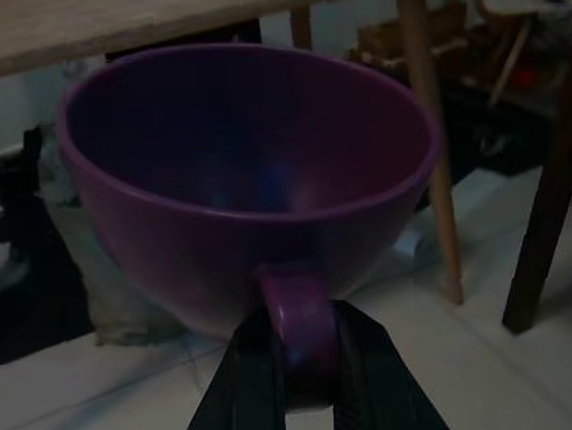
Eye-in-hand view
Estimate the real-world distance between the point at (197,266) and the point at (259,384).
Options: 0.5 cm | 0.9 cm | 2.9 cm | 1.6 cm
2.9 cm
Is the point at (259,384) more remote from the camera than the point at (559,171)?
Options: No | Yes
No
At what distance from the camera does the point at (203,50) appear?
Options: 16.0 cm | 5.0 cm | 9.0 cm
16.0 cm
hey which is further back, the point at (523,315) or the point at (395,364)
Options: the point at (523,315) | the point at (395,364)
the point at (523,315)
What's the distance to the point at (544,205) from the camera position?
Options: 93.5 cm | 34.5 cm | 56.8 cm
93.5 cm
